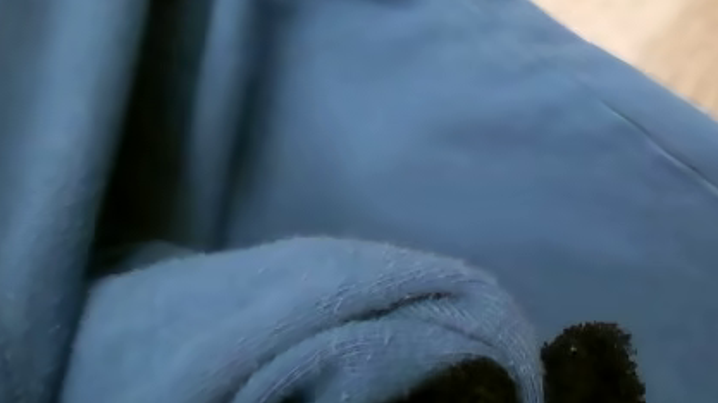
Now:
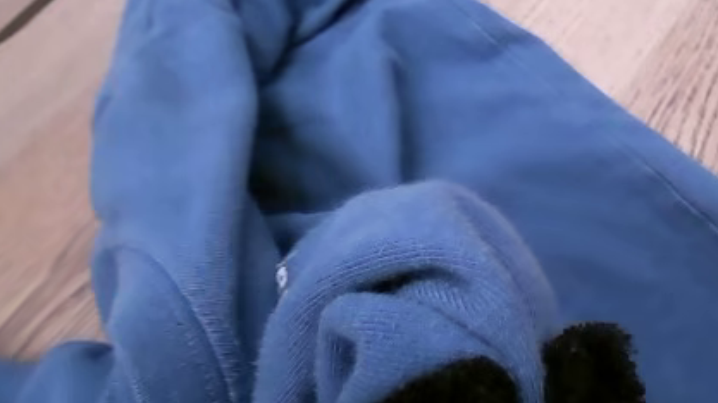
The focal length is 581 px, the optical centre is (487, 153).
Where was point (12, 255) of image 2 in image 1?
out of view
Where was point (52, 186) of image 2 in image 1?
out of view
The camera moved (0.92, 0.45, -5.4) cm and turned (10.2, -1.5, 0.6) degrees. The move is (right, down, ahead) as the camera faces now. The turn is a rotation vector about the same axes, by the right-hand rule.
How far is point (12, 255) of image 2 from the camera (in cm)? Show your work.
Match in image 1: out of view, so can't triangulate
Estimated depth ≈ 23.3 cm
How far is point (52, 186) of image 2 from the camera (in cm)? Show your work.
Match in image 1: out of view, so can't triangulate
Estimated depth ≈ 24.4 cm
